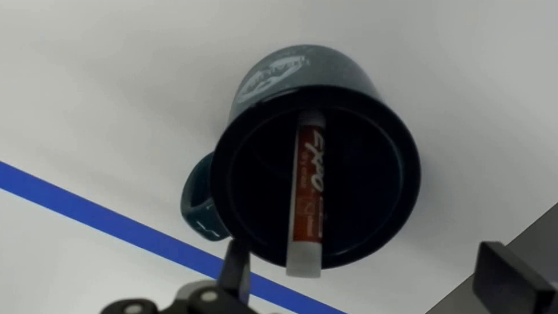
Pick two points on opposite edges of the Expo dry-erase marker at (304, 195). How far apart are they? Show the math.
True size ≈ 1.6 cm
Edges: (291, 195), (322, 196)
Size in pixels = √((322 - 291)² + (196 - 195)²) = 31 px
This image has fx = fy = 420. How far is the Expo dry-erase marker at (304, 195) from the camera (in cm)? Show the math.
Depth = focal length · true size / size in pixels = 420 · 1.6 / 31 = 21.7 cm
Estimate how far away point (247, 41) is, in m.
0.248
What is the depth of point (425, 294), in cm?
37.6
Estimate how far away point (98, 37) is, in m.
0.246
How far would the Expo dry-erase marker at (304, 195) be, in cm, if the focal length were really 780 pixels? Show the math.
Depth = focal length · true size / size in pixels = 780 · 1.6 / 31 = 40.3 cm
